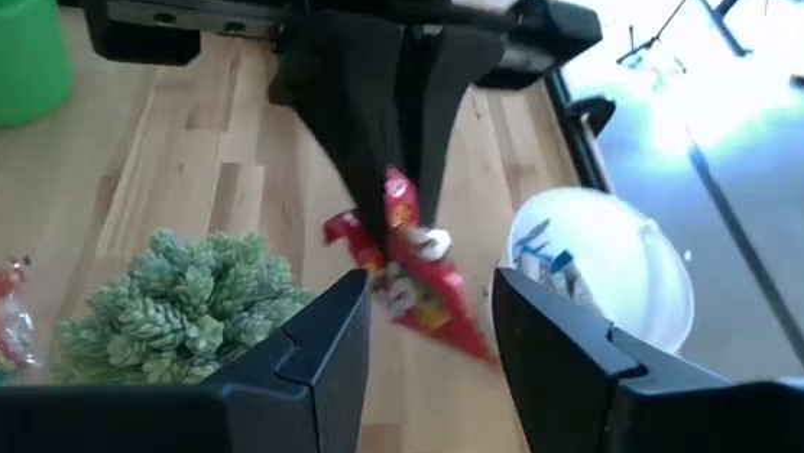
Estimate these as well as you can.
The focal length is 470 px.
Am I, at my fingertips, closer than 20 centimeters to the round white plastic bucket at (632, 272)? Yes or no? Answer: no
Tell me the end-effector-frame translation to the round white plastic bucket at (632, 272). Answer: right: 19.3 centimeters, down: 13.7 centimeters, forward: 25.8 centimeters
